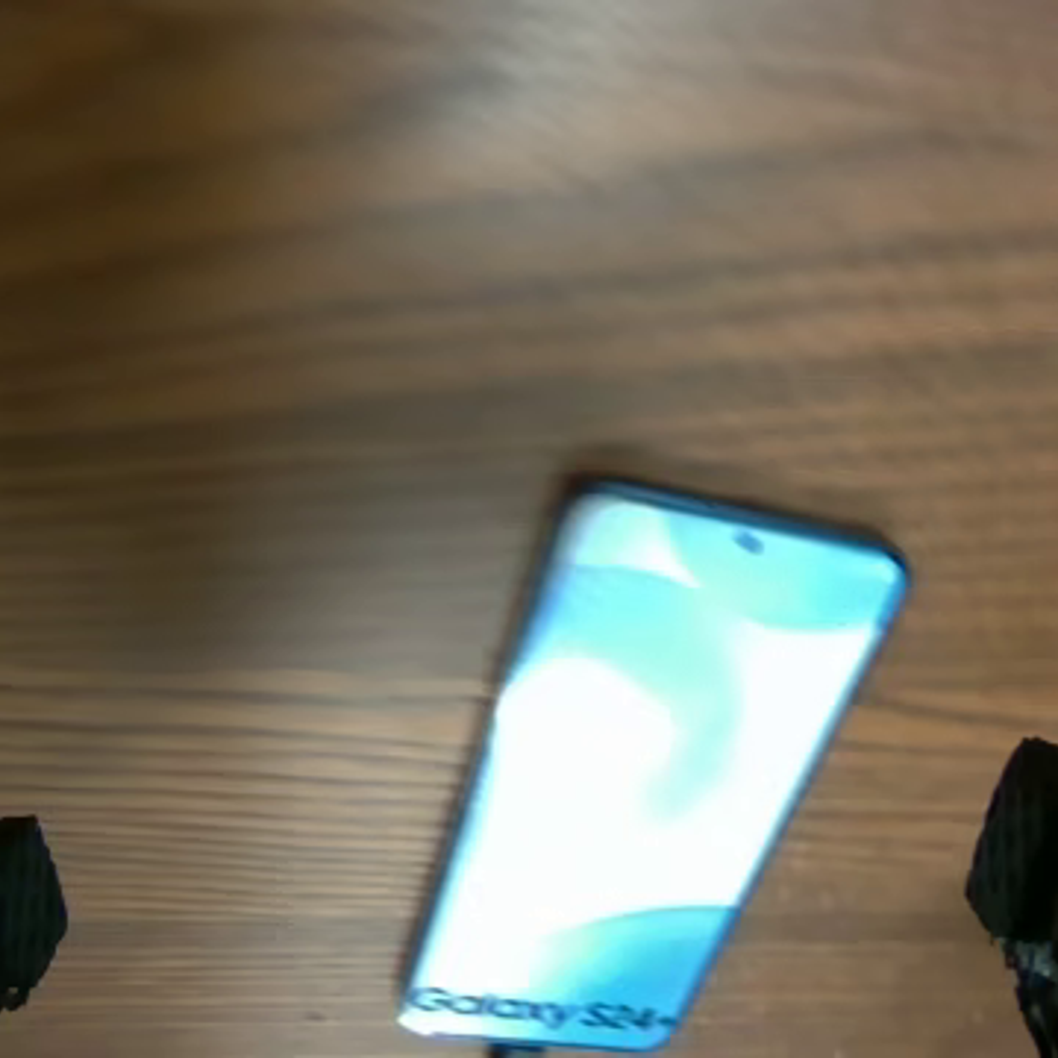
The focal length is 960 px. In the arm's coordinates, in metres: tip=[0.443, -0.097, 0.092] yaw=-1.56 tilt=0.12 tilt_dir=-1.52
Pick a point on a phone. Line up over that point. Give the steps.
Phone: pixel (674, 768)
Spot straight below the gripper: (419, 483)
Error right in the image ≈ 0.055 m
Error up in the image ≈ -0.068 m
Image right, in the arm's axes = (cos(yaw), sin(yaw)) = (cos(-1.56), sin(-1.56)) = (0.011, -1.000)
Image up, in the arm's axes = (-sin(yaw), cos(yaw)) = (1.000, 0.011)
Move = error right · image right + error up · image up = 0.055 · (0.011, -1.000) + (-0.068) · (1.000, 0.011) = (-0.067, -0.056) m
New position = tip + move = (0.443, -0.097) + (-0.067, -0.056) = (0.376, -0.153) m
Distance to move = √((-0.067)² + (-0.056)²) = 0.087 m
Lined up before the move (within 0.02 m)? 0.087 ≥ 0.02, so no
